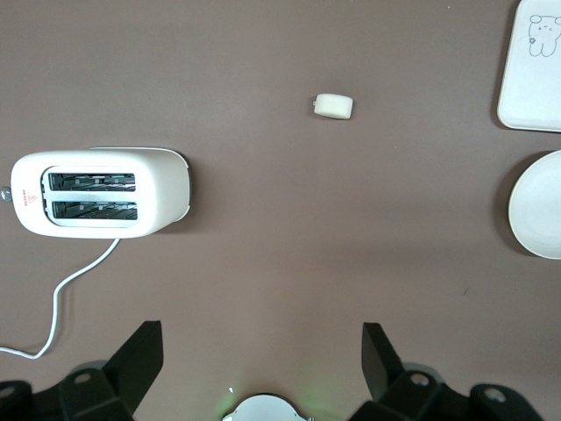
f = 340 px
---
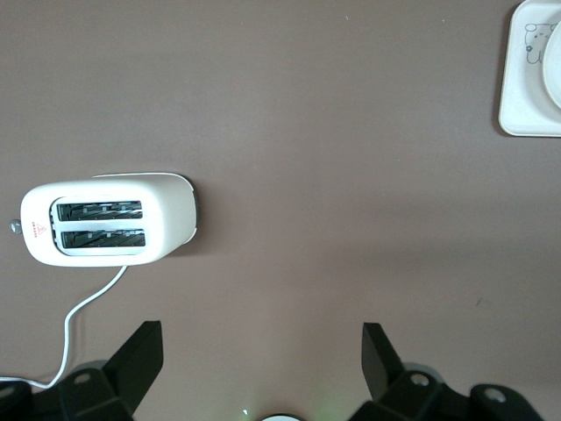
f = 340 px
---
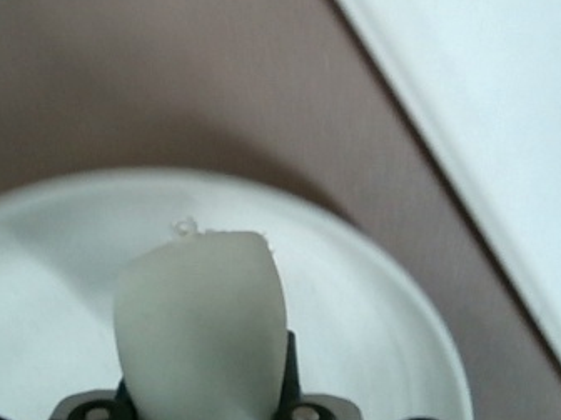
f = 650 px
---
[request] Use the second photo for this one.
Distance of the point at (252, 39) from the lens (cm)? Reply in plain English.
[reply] About 59.4 centimeters.
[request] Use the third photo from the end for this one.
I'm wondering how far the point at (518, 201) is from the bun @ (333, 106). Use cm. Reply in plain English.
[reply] 37.4 centimeters
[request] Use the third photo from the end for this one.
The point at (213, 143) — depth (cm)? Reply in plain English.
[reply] It's 62.6 centimeters away.
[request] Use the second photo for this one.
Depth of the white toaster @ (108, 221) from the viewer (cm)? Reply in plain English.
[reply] 51.6 centimeters or so.
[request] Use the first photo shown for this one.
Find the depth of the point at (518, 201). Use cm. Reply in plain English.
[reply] Maybe 60.5 centimeters.
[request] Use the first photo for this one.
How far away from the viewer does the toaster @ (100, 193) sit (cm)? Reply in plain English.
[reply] Approximately 51.0 centimeters.
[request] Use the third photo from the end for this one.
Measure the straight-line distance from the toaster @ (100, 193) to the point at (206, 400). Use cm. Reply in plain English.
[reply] It comes to 49.8 centimeters.
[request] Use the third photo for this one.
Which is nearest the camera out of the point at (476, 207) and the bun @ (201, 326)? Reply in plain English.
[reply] The bun @ (201, 326) is closer.
